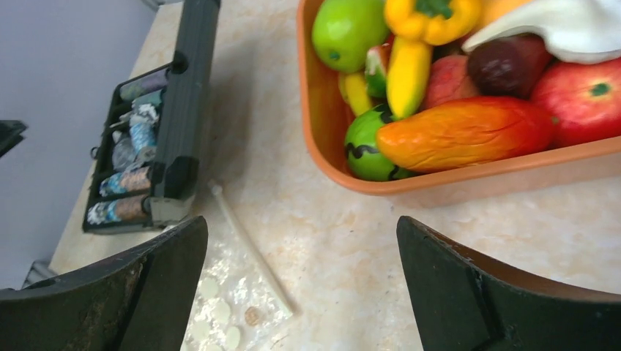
Along the direction of approach, how far does the red apple at <576, 91> lie ahead of the tips in meters?
=> Around 0.095m
Does the TCP fall short of the yellow pepper at <434, 22> after 0.1m along its heading? Yes or no?
=> Yes
Determine the left-right offset of the red apple at <576, 91> from the fingertips. I need it in meters.
=> 0.179m right
What side-to-side motion aligns the claw with the yellow pepper at <434, 22> in meters?
=> 0.099m right
